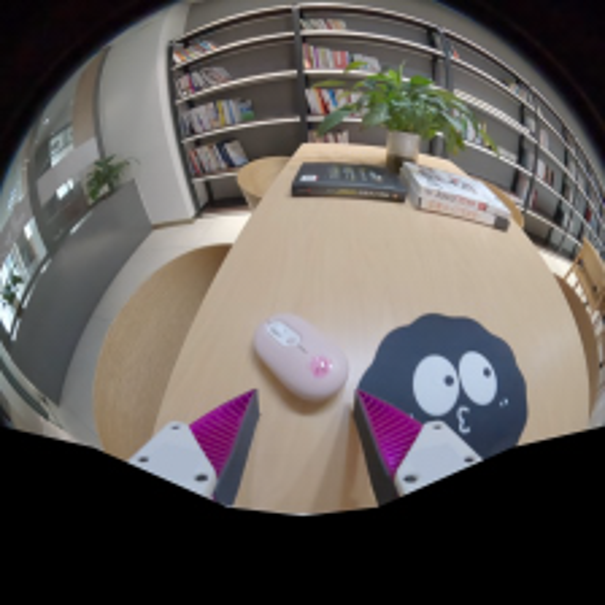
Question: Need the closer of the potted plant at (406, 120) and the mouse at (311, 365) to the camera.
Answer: the mouse

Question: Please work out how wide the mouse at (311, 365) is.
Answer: 5.9 cm

